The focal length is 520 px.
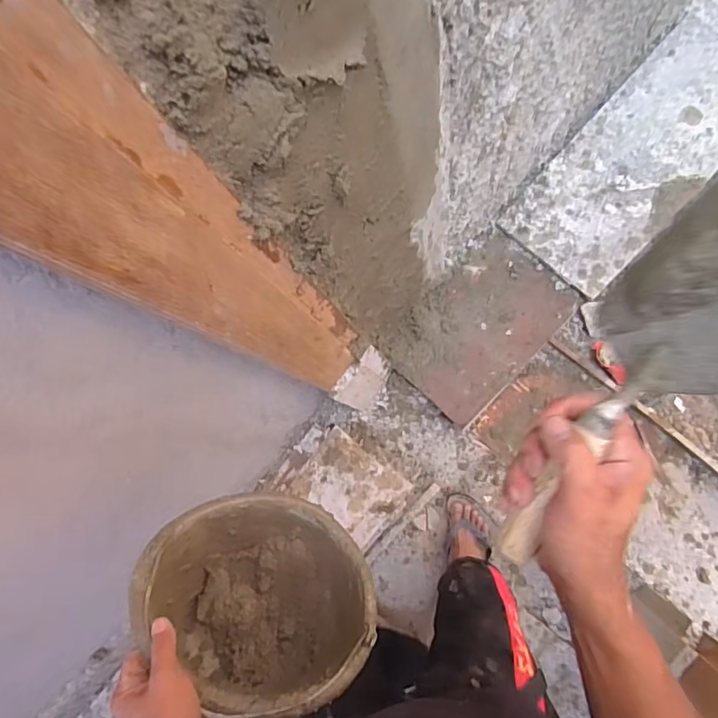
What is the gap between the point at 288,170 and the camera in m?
0.59

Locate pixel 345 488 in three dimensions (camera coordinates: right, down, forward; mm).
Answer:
(-27, 327, 1235)

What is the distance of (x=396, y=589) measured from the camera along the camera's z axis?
1.28 metres

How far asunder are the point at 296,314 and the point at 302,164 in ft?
0.62

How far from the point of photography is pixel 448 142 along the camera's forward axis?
0.87 metres

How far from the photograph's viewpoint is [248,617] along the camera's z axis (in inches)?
25.05

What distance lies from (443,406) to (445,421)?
0.04 m

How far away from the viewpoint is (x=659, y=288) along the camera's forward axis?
0.955 feet

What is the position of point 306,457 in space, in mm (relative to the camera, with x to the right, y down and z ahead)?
(-125, 258, 1284)

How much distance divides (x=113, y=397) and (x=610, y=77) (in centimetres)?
125.8

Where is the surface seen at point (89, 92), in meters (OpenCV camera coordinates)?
(-0.157, -0.153, 0.339)

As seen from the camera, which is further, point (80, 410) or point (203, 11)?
point (80, 410)

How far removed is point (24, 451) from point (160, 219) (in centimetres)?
34.4

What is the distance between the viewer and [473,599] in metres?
0.70

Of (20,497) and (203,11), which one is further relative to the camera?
(20,497)

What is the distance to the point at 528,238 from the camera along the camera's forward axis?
1.27 meters

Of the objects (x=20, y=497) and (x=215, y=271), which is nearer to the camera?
(x=215, y=271)

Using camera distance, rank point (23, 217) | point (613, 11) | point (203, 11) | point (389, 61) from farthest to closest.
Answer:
point (613, 11) > point (389, 61) > point (203, 11) > point (23, 217)

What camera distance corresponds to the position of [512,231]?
128.5cm

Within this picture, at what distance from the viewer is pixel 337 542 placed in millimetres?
637

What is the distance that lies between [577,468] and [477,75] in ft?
2.24

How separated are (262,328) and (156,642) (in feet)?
1.21

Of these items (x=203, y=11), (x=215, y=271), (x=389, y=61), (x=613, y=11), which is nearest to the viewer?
(x=203, y=11)
